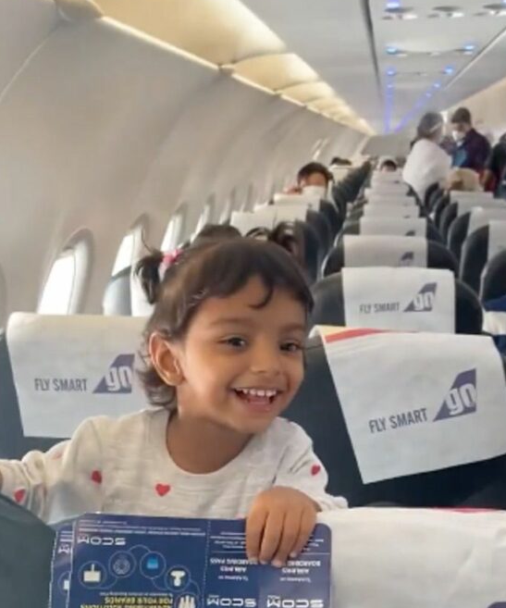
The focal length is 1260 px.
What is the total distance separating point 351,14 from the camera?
584cm

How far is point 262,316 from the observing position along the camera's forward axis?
73.5 inches

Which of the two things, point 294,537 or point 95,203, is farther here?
point 95,203

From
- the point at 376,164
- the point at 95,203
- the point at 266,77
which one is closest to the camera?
the point at 95,203

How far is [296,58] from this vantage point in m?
10.1

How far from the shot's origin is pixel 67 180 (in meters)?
4.99

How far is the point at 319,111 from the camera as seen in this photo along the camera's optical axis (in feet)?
55.6

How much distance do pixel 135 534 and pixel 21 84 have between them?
2948 mm

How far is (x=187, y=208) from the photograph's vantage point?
864 centimetres

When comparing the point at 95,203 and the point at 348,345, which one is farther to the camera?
the point at 95,203

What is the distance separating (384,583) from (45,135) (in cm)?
348

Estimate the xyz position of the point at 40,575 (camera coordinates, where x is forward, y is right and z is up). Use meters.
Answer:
(1.42, -0.24, -0.31)

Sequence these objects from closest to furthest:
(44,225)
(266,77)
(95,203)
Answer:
(44,225)
(95,203)
(266,77)

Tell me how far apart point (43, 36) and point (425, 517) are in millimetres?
2770

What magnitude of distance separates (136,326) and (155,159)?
4498mm

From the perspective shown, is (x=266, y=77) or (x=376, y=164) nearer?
(x=266, y=77)

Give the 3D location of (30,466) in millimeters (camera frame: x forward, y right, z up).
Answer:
(1913, -338, -248)

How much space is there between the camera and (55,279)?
5.81 metres

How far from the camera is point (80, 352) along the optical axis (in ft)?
8.48

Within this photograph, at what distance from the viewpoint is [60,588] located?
120 cm

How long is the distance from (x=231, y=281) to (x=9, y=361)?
864 mm

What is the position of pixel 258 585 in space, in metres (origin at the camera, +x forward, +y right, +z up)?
(1.20, 0.01, -0.27)

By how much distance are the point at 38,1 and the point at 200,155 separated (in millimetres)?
5252
